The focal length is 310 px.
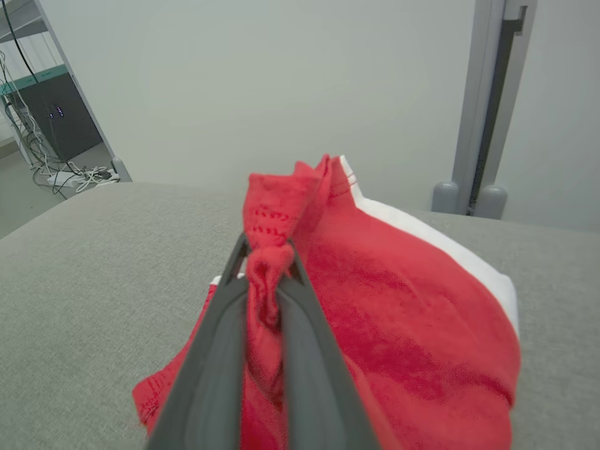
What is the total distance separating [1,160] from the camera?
1848 millimetres

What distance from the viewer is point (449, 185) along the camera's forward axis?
565mm

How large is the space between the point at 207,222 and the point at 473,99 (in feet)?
1.420

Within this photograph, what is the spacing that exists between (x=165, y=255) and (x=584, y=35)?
1.839ft

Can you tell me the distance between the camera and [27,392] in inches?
7.56

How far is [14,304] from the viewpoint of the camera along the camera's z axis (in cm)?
26.9

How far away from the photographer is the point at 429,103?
506 millimetres

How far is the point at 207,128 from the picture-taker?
0.733 meters

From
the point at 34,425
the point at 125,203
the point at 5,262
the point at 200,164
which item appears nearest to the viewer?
the point at 34,425

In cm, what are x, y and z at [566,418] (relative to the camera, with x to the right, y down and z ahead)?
(12.9, 9.4, 15.5)

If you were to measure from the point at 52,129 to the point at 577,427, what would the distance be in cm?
214.0

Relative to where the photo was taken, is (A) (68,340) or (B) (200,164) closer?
(A) (68,340)

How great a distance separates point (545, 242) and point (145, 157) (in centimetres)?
96.8

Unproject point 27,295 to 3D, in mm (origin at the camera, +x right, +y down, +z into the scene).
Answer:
(-276, 72, 278)

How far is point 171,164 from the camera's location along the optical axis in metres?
0.877

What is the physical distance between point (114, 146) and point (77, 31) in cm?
34.0

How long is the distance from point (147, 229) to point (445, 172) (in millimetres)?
496

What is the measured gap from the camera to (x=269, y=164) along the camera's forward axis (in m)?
0.718

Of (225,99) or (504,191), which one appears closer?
(504,191)

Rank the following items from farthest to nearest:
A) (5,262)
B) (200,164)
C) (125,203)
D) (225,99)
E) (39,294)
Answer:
(200,164), (225,99), (125,203), (5,262), (39,294)

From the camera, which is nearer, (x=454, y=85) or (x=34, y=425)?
(x=34, y=425)

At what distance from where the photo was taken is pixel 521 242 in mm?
273

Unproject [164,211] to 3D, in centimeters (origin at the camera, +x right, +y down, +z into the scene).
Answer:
(-18.1, -1.8, 39.0)
